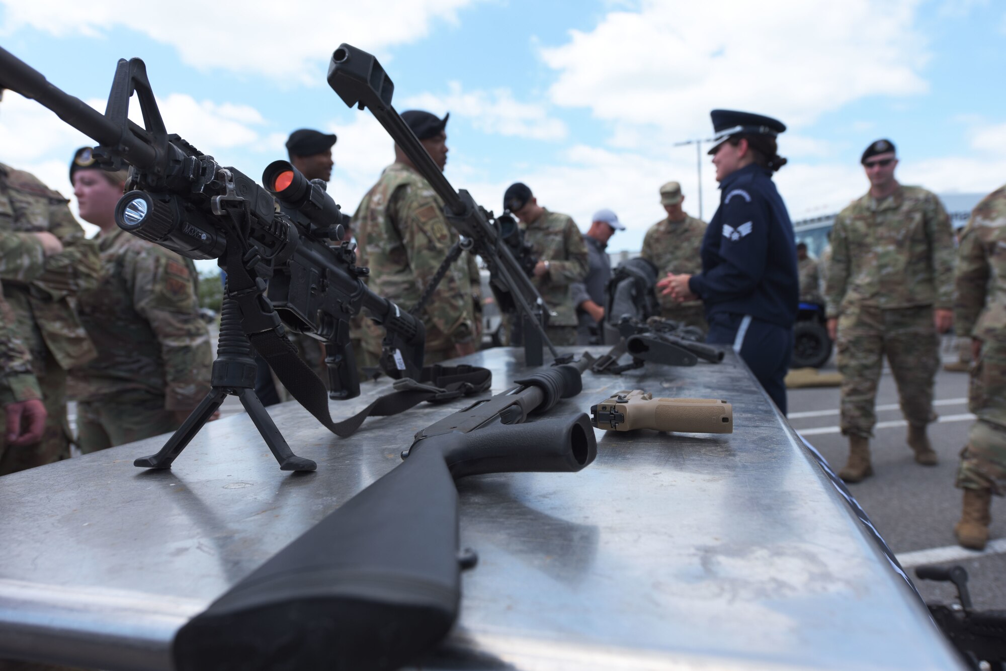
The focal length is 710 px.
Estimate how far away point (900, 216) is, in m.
3.235
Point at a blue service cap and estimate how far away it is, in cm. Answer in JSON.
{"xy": [741, 125], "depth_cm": 236.3}
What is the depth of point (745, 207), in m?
2.174
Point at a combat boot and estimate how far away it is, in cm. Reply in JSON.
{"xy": [975, 518], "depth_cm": 227.2}
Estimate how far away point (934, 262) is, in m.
3.172
